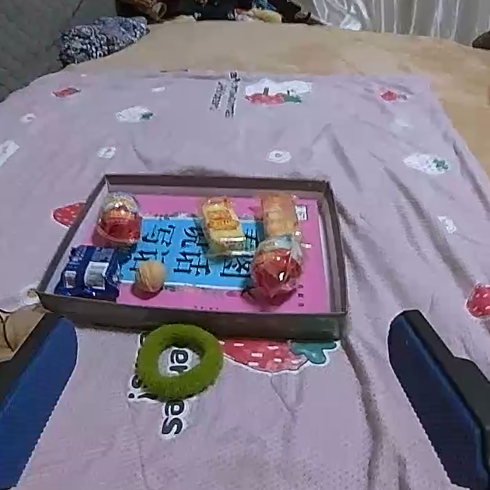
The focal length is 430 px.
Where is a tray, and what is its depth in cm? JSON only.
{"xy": [202, 294], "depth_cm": 42.8}
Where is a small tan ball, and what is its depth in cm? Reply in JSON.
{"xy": [152, 271], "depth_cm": 41.9}
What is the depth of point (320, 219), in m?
0.526
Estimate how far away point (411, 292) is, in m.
0.411
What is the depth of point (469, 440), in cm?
6.5
